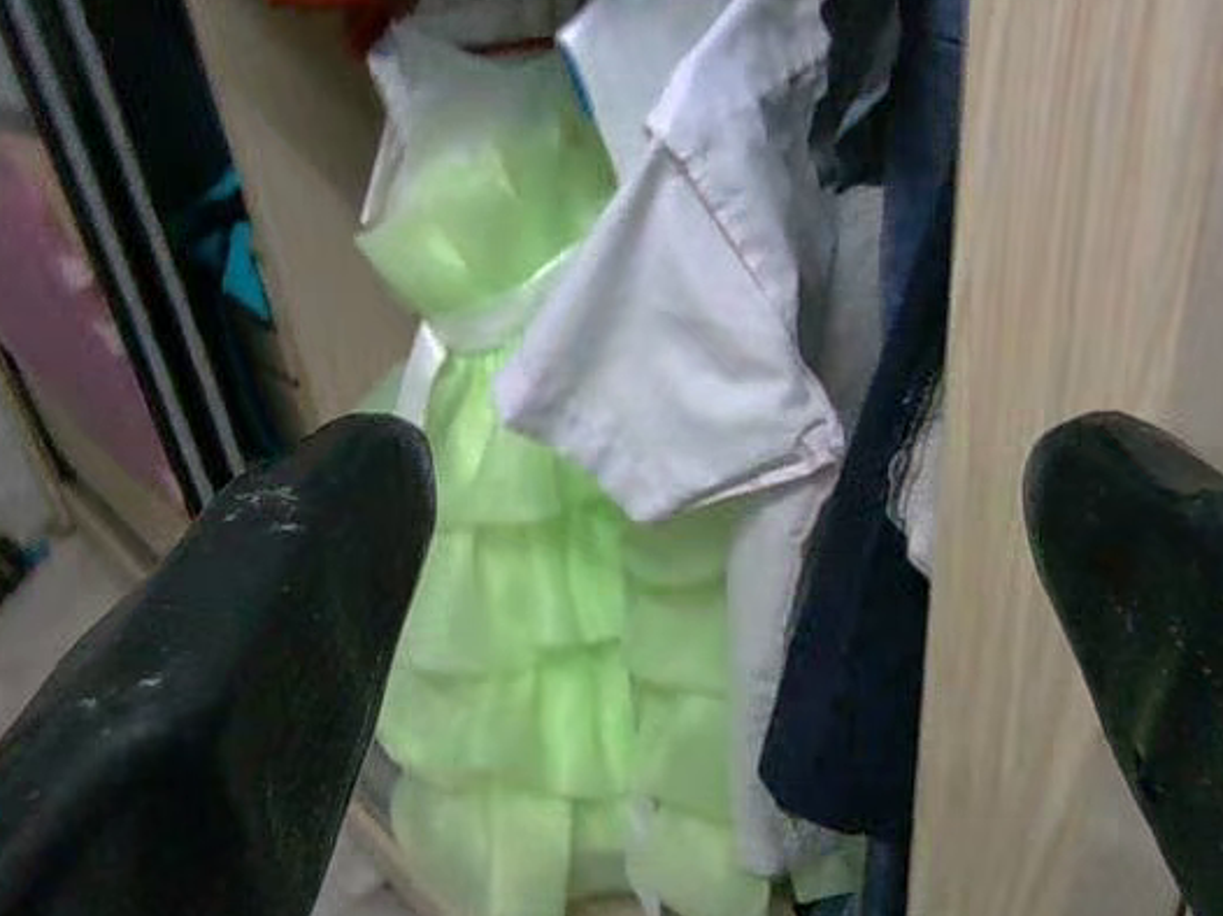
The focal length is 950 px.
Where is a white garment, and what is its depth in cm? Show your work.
Location: (663, 373)
Opposite edges: (525, 337), (806, 361)
Size in the image = √((806 − 525)² + (361 − 337)²) = 282 px
Real size ≈ 13.3 cm
Distance = focal length × real size / size in the image = 950 × 13.3 / 282 = 44.8 cm
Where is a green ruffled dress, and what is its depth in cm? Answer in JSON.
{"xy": [556, 710], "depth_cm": 64.4}
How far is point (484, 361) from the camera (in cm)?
63.0
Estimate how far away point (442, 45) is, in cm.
58.2
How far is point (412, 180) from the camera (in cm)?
59.5
